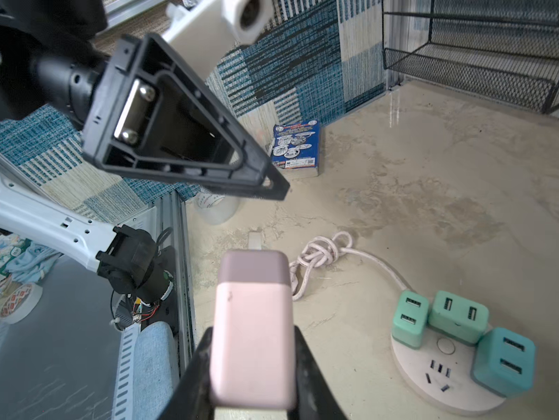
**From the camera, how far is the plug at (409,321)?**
Roughly 235 mm

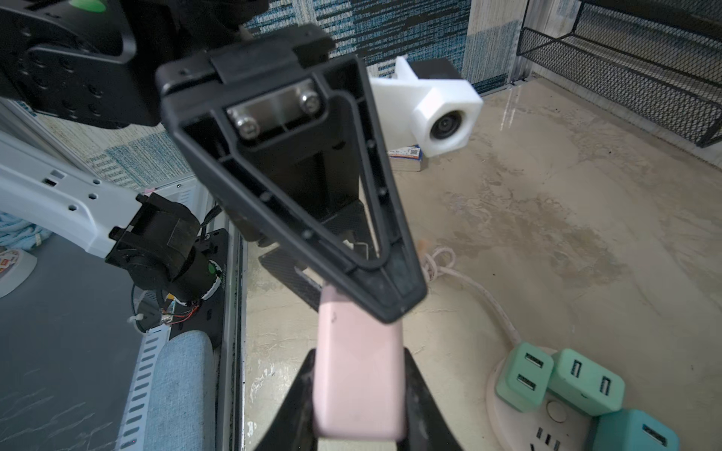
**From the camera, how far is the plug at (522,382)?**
Roughly 198 mm

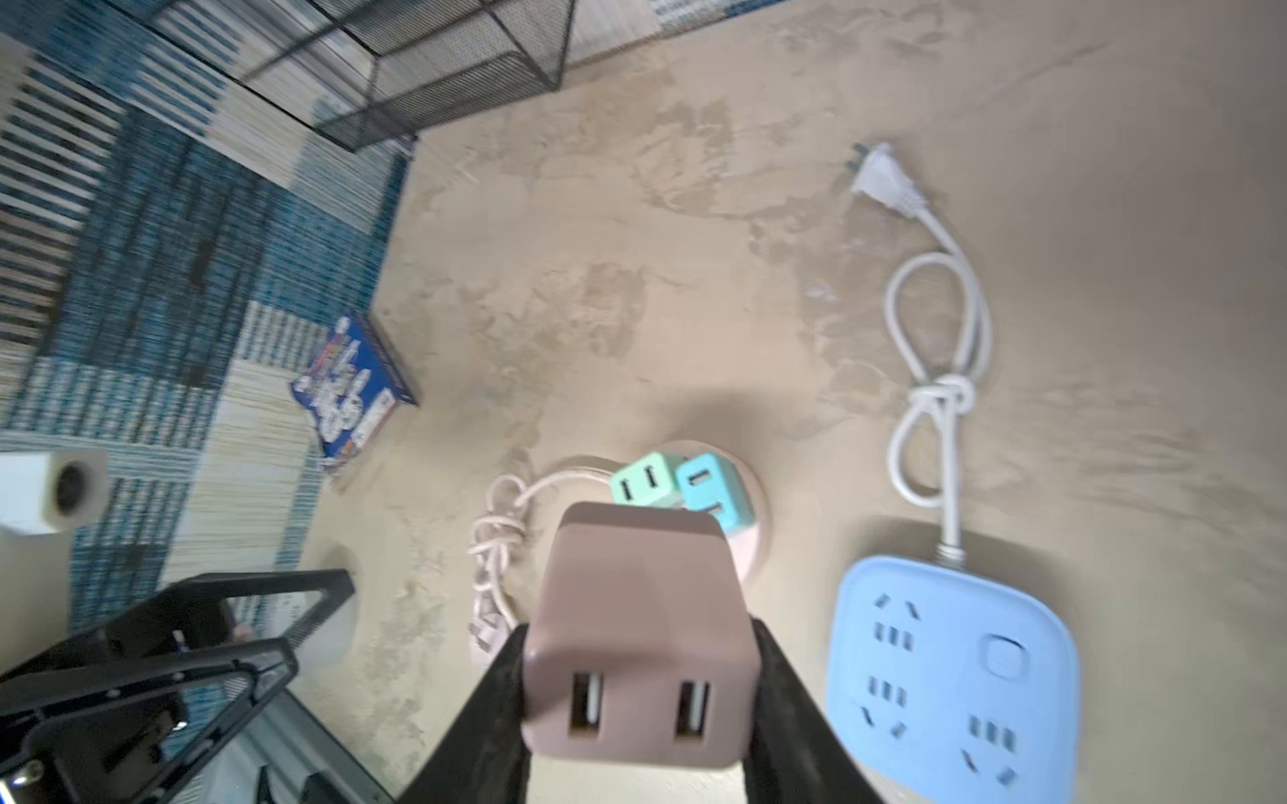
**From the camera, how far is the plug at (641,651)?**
Roughly 74 mm

